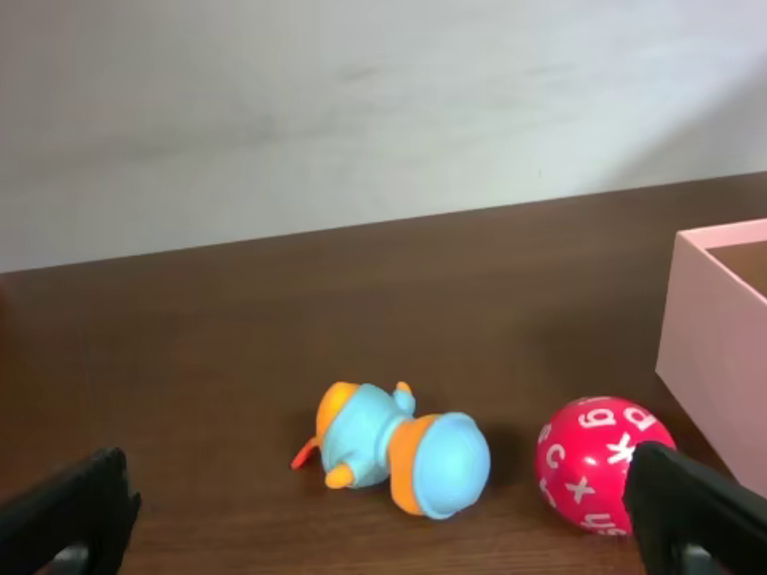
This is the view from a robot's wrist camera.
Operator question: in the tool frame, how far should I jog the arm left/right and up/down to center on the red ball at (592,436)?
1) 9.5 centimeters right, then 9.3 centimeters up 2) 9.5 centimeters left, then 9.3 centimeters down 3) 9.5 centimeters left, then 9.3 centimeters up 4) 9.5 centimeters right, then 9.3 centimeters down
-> 4)
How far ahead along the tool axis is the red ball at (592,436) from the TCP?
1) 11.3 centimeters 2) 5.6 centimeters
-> 1)
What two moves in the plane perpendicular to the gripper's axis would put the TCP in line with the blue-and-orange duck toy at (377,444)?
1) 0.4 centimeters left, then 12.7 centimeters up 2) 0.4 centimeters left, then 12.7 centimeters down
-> 2)
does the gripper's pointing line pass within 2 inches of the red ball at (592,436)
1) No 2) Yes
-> 1)
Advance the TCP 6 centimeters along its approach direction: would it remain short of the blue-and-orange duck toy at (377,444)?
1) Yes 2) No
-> 1)
